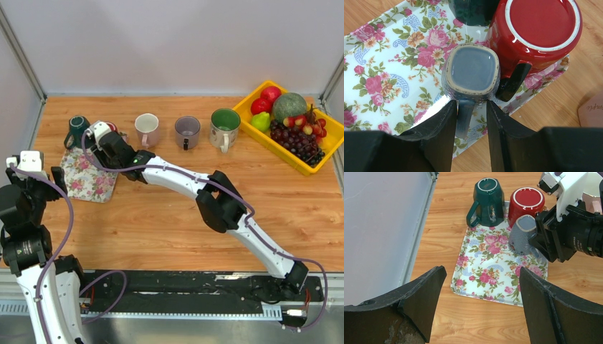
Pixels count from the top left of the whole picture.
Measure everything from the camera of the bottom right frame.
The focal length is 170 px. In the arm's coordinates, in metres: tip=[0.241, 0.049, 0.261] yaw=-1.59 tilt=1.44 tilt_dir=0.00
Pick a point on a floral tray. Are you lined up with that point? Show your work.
Floral tray: at (489, 276)
Going straight down, the gripper lands at: (493, 320)
Gap right in the image ≈ -0.009 m
Gap up in the image ≈ 0.100 m
Image right, in the arm's axes = (cos(yaw), sin(yaw)) = (cos(-1.59), sin(-1.59)) = (-0.019, -1.000)
Image up, in the arm's axes = (-sin(yaw), cos(yaw)) = (1.000, -0.019)
Move = gap right * image right + gap up * image up = -0.009 * (-0.019, -1.000) + 0.100 * (1.000, -0.019) = (0.100, 0.007) m
Goal = tip + move = (0.241, 0.049) + (0.100, 0.007) = (0.341, 0.056) m
Length of the move = sqrt(0.100^2 + 0.007^2) = 0.100 m
Lined up (within 0.02 m)? 0.100 >= 0.02, so no
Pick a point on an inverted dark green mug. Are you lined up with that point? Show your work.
Inverted dark green mug: at (489, 198)
Going straight down, the gripper lands at: (493, 320)
Gap right in the image ≈ 0.001 m
Gap up in the image ≈ 0.255 m
Image right, in the arm's axes = (cos(yaw), sin(yaw)) = (cos(-1.59), sin(-1.59)) = (-0.019, -1.000)
Image up, in the arm's axes = (-sin(yaw), cos(yaw)) = (1.000, -0.019)
Move = gap right * image right + gap up * image up = 0.001 * (-0.019, -1.000) + 0.255 * (1.000, -0.019) = (0.255, -0.006) m
Goal = tip + move = (0.241, 0.049) + (0.255, -0.006) = (0.496, 0.043) m
Length of the move = sqrt(0.255^2 + (-0.006)^2) = 0.255 m
Lined up (within 0.02 m)? 0.255 >= 0.02, so no
